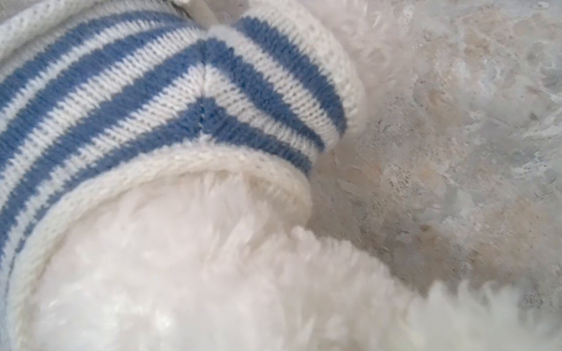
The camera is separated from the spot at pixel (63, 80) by 12cm.
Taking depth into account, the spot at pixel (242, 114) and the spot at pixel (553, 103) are 22cm apart.
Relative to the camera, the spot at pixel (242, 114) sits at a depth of 12cm.
